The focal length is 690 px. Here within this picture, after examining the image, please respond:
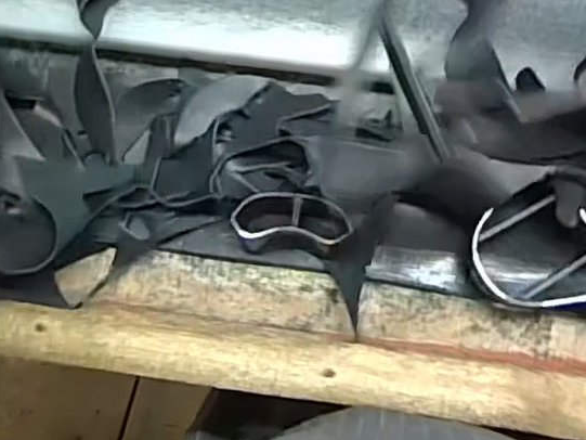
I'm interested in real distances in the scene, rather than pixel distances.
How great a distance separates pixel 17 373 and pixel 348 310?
1.12 meters

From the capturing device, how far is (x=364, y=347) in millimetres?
470

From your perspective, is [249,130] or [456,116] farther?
[249,130]

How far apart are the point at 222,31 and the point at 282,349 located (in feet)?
0.75

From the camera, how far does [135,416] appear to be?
1.37m

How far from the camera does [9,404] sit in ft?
4.54

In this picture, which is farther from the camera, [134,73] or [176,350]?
[134,73]

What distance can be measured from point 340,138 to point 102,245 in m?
0.19

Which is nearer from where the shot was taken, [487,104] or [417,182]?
[487,104]

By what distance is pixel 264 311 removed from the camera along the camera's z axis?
50.2 cm

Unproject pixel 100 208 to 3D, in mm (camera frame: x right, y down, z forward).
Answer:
(-139, -8, 500)

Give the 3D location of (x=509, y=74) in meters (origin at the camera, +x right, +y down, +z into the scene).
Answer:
(0.147, -0.099, 0.470)

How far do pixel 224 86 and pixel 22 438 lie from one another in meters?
1.12

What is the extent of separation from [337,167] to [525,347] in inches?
7.17

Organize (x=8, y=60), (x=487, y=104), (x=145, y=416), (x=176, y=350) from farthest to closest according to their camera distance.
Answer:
(x=145, y=416) > (x=8, y=60) > (x=176, y=350) > (x=487, y=104)

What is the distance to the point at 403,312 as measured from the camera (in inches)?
19.48

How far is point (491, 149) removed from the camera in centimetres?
48.8

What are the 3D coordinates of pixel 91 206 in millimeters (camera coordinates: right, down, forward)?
(-144, -10, 494)

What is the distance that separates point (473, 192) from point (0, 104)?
0.35 metres

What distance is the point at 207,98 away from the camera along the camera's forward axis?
51.0 centimetres

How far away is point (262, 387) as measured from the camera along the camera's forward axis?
1.516 feet

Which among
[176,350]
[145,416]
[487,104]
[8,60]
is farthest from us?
[145,416]

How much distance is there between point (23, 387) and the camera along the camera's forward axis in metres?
1.40
